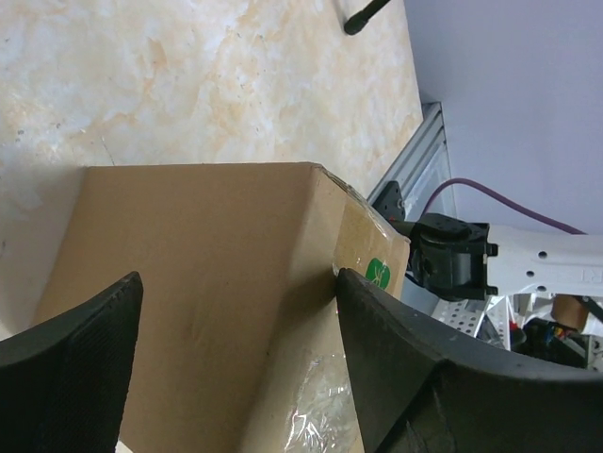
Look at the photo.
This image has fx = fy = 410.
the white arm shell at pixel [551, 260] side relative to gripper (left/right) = right
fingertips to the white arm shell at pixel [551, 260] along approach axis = 14.4 cm
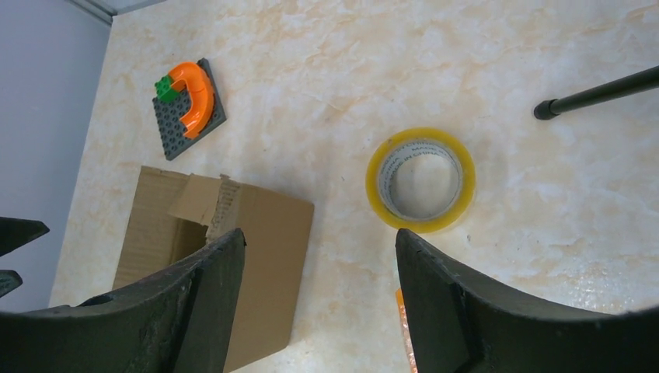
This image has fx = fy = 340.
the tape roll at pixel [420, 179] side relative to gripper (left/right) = right
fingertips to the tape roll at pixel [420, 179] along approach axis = 16.8 cm
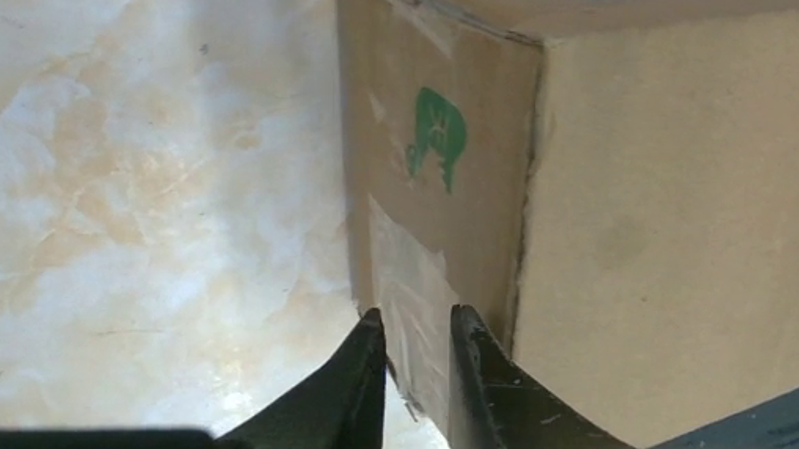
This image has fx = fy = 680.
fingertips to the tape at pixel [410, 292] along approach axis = 3.1 cm
